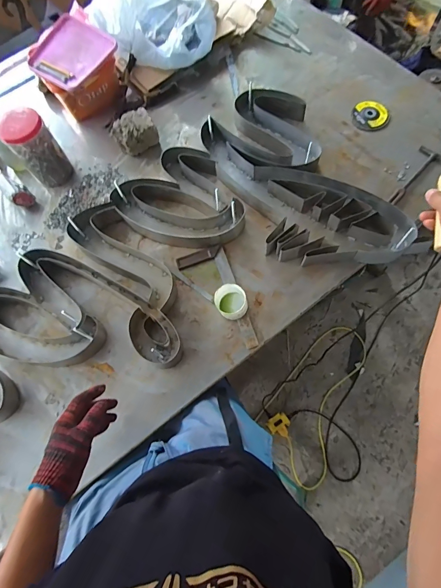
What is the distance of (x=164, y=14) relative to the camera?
96.4 centimetres

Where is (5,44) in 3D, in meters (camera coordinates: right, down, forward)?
(-1.009, -1.171, 1.625)

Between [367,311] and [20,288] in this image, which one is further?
[367,311]

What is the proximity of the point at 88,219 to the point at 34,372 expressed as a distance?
0.370 meters

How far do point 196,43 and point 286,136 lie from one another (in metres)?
0.367

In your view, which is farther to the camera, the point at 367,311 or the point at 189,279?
the point at 367,311

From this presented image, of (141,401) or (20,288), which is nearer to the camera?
(141,401)

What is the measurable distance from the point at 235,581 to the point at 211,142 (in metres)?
0.889

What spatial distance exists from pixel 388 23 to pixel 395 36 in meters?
0.102

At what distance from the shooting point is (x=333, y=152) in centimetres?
88.9

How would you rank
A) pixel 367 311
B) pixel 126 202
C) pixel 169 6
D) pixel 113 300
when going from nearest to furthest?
pixel 113 300, pixel 126 202, pixel 169 6, pixel 367 311

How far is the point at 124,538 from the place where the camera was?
0.364 meters

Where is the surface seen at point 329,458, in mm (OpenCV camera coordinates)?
(420, 633, 1336)

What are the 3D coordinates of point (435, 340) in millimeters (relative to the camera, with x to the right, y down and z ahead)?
(264, 57, 425)

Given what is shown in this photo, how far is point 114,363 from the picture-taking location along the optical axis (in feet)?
2.436

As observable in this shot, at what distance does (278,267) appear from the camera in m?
0.792

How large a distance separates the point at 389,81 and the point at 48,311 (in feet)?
3.497

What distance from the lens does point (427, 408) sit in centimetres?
39.7

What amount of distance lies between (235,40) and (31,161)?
27.74 inches

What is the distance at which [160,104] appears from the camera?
1016mm

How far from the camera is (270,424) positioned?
1347 mm

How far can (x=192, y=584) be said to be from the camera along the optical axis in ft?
0.916

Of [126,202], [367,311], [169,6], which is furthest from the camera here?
[367,311]
